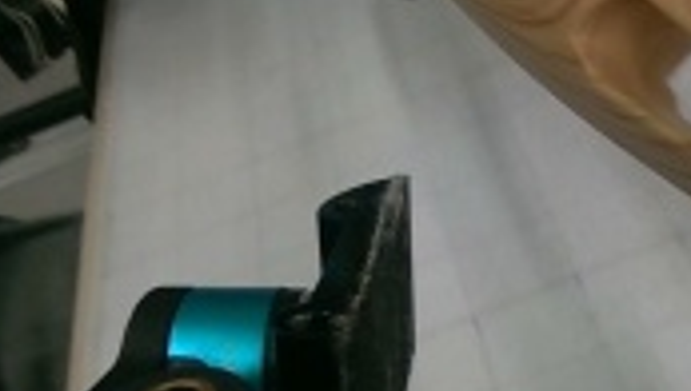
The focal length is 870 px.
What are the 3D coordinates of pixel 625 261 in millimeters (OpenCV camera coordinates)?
(60, 14, 181)

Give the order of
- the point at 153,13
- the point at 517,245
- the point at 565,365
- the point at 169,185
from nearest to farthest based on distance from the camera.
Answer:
the point at 565,365, the point at 517,245, the point at 169,185, the point at 153,13

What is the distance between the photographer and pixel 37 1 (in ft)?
5.65

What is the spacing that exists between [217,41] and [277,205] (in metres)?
0.09

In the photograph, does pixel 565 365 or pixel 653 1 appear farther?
pixel 565 365

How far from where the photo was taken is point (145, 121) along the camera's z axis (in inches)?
11.45

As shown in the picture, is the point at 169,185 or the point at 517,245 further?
the point at 169,185

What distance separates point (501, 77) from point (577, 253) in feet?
0.22

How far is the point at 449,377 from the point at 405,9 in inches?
5.26

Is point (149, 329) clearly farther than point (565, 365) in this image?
No

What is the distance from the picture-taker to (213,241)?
240 millimetres

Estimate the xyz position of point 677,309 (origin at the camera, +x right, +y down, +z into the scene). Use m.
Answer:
(0.067, 0.023, 0.168)

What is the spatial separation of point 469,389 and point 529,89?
0.09m

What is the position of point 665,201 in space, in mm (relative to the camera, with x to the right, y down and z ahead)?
(72, 1, 186)

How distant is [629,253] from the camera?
0.596ft

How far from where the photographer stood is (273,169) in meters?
0.25

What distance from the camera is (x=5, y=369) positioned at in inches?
13.99

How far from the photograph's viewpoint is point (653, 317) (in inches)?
6.67

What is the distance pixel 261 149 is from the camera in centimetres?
25.7

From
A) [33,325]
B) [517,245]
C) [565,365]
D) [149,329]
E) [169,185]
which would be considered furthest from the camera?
[33,325]

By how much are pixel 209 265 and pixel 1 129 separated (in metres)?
1.45

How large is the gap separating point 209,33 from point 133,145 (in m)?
0.05

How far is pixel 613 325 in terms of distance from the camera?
0.566ft
